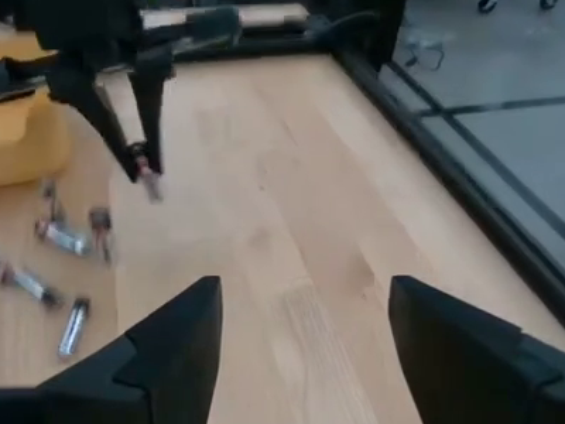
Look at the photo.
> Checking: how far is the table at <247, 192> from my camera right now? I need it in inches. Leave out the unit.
16.5
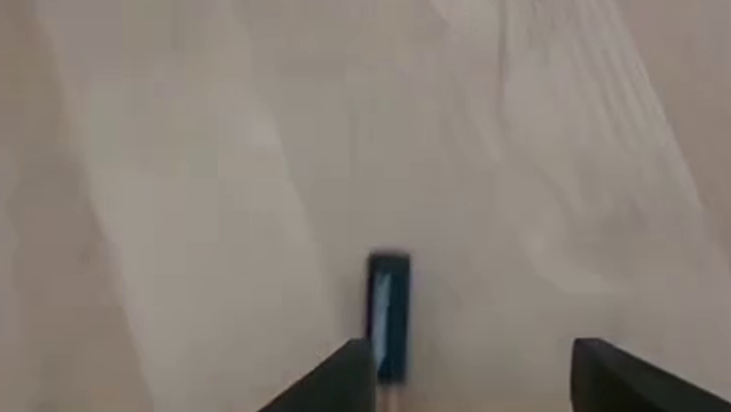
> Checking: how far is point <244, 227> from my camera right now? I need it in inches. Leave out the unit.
6.3
